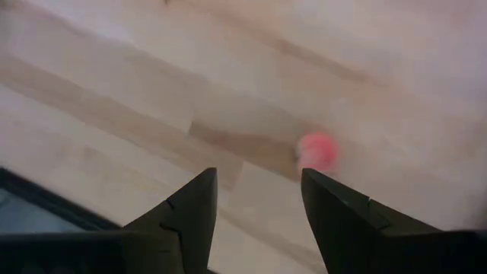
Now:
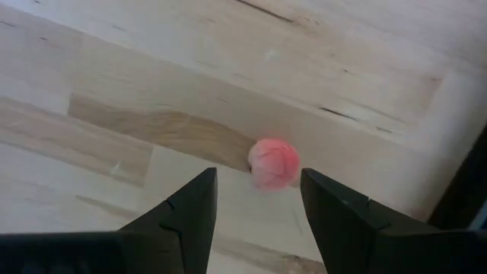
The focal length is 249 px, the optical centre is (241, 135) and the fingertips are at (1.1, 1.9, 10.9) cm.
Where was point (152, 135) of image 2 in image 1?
[242, 152]
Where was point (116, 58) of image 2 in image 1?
[226, 96]
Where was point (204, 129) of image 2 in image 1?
[280, 151]
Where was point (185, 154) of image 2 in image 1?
[264, 169]
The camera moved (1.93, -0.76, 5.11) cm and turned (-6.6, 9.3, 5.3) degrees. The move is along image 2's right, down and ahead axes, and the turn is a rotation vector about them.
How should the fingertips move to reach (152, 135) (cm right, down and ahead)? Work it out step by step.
In image 1: (242, 152)
Lens distortion: small
Without the rotation = (242, 152) rotated by (6.6, -9.3, -5.3) degrees = (202, 125)
Shift in x = 202 - 152 = 50 px
Pixels from centre = 202 - 241 = -39 px
Depth = (focal length * move right - pixels from centre * move ahead) / shift = (249 * 1.93 - (-39) * 5.11) / 50 = (480.57 - (-199.29)) / 50 = 679.86 / 50 = 13.6 cm
Right of the camera = (x - centre x) * depth / focal length = (152 - 241) * 13.6 / 249 = -4.9 cm
Down from the camera = (y - centre y) * depth / focal length = (135 - 135) * 13.6 / 249 = 0.0 cm
From the fingertips = (right, down, depth) - fingertips = (-4.9, 0.0, 13.6) - (1.1, 1.9, 10.9) = (-6.0, -1.9, 2.7) cm
Would the fingertips close on that exact spot? no
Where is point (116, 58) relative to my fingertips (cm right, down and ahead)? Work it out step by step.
In image 1: (226, 96)
Lens distortion: small
Without the rotation = (226, 96) rotated by (6.6, -9.3, -5.3) degrees = (179, 68)
Shift in x = 179 - 116 = 63 px
Pixels from centre = 179 - 241 = -62 px
Depth = (focal length * move right - pixels from centre * move ahead) / shift = (249 * 1.93 - (-62) * 5.11) / 63 = (480.57 - (-316.82)) / 63 = 797.39 / 63 = 12.7 cm
Right of the camera = (x - centre x) * depth / focal length = (116 - 241) * 12.7 / 249 = -6.4 cm
Down from the camera = (y - centre y) * depth / focal length = (58 - 135) * 12.7 / 249 = -3.9 cm
From the fingertips = (right, down, depth) - fingertips = (-6.4, -3.9, 12.7) - (1.1, 1.9, 10.9) = (-7.5, -5.8, 1.8) cm
Would the fingertips close on that exact spot? no
